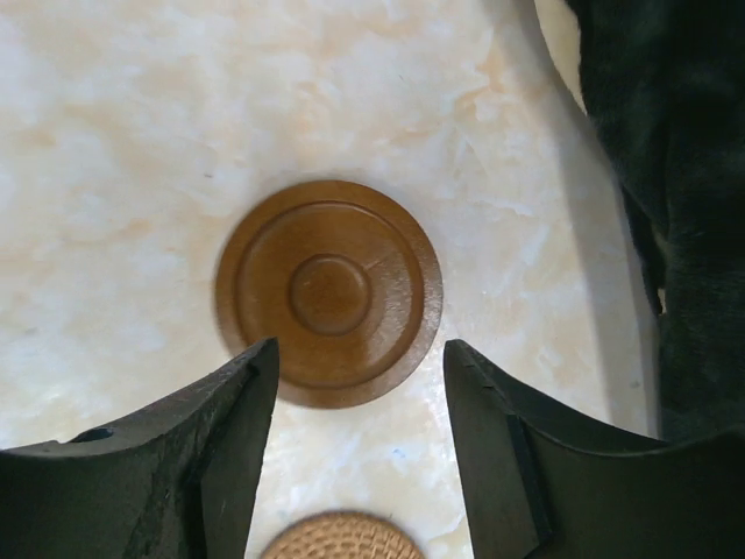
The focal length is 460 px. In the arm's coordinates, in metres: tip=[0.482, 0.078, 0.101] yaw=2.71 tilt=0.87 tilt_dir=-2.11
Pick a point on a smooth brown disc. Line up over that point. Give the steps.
Smooth brown disc: pixel (330, 270)
Going straight down, the gripper lands at: (344, 323)
Error right in the image: about -0.007 m
Error up in the image: about 0.025 m
Image right, in the arm's axes = (cos(yaw), sin(yaw)) = (cos(2.71), sin(2.71)) = (-0.908, 0.418)
Image up, in the arm's axes = (-sin(yaw), cos(yaw)) = (-0.418, -0.908)
Move = error right * image right + error up * image up = -0.007 * (-0.908, 0.418) + 0.025 * (-0.418, -0.908) = (-0.004, -0.026) m
New position = tip + move = (0.482, 0.078) + (-0.004, -0.026) = (0.478, 0.052) m
Length of the move = sqrt((-0.004)^2 + (-0.026)^2) = 0.026 m
Lined up before moving (within 0.02 m)? 0.026 >= 0.02, so no
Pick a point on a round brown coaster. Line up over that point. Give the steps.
Round brown coaster: pixel (332, 535)
Going straight down, the gripper lands at: (344, 323)
Error right in the image: about -0.005 m
Error up in the image: about -0.111 m
Image right, in the arm's axes = (cos(yaw), sin(yaw)) = (cos(2.71), sin(2.71)) = (-0.908, 0.418)
Image up, in the arm's axes = (-sin(yaw), cos(yaw)) = (-0.418, -0.908)
Move = error right * image right + error up * image up = -0.005 * (-0.908, 0.418) + (-0.111) * (-0.418, -0.908) = (0.051, 0.099) m
New position = tip + move = (0.482, 0.078) + (0.051, 0.099) = (0.533, 0.177) m
Length of the move = sqrt(0.051^2 + 0.099^2) = 0.111 m
Lined up before moving (within 0.02 m)? 0.111 >= 0.02, so no
